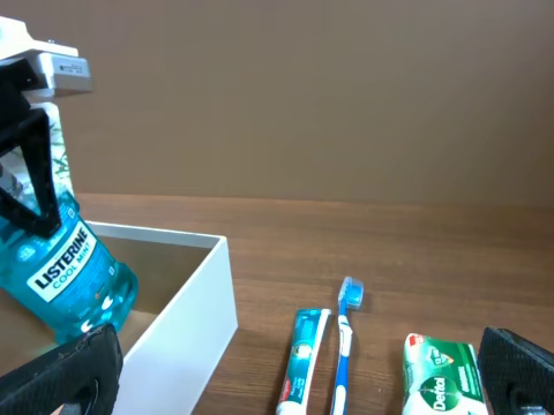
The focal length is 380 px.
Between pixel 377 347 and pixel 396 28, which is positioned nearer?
pixel 377 347

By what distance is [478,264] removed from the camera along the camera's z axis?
1.447ft

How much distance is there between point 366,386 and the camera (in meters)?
0.299

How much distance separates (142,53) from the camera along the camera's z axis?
0.575m

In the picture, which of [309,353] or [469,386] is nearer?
[469,386]

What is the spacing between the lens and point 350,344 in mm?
327

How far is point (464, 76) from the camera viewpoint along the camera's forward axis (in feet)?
1.648

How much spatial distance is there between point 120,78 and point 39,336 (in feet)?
1.303

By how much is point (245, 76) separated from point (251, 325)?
365 millimetres

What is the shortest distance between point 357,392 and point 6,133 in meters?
0.293

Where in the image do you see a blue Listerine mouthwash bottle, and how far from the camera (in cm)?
(53, 271), 25.9 cm

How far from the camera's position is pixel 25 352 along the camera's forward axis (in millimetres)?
354

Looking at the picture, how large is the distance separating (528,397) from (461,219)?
52.4 centimetres

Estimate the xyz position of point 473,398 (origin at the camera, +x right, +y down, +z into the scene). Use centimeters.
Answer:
(13.7, 13.3, 24.8)

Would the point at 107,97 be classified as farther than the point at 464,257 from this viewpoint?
Yes

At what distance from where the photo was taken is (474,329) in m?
0.346

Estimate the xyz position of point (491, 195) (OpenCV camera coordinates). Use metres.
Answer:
(0.345, -0.020, 0.574)

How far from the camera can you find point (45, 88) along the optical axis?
248 millimetres
